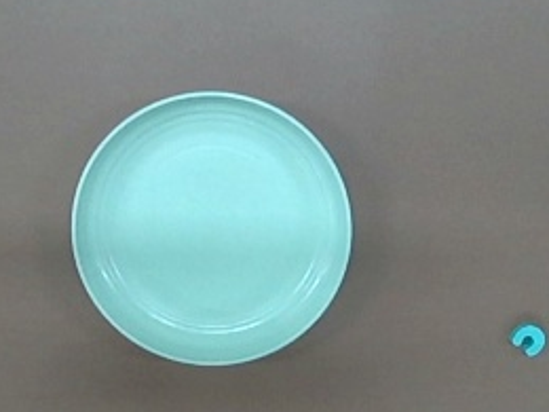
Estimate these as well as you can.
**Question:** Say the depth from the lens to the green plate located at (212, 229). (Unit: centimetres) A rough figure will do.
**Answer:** Approx. 60 centimetres

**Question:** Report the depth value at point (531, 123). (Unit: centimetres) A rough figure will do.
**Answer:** Approx. 60 centimetres

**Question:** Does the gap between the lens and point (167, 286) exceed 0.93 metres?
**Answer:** No

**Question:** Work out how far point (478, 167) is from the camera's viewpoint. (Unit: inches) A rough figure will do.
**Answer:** Approx. 24 inches

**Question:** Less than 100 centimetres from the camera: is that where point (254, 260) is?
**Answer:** Yes

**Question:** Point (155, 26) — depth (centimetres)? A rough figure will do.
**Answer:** Approx. 57 centimetres

